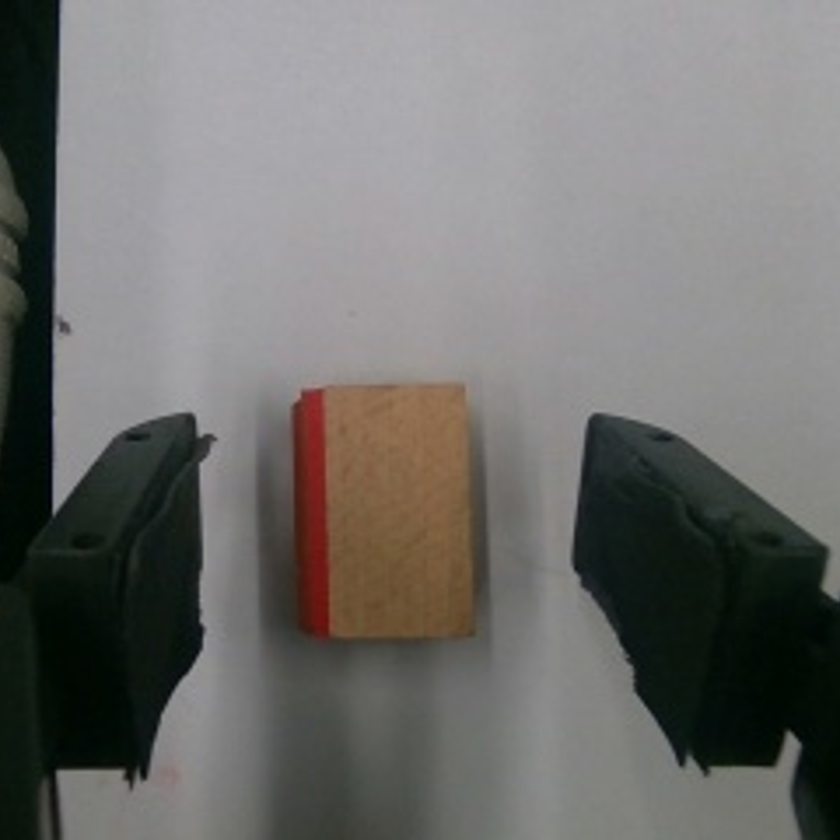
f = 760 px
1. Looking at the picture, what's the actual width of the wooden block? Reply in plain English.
Something like 2.4 cm.
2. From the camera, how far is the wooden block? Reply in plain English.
Roughly 10.3 cm.
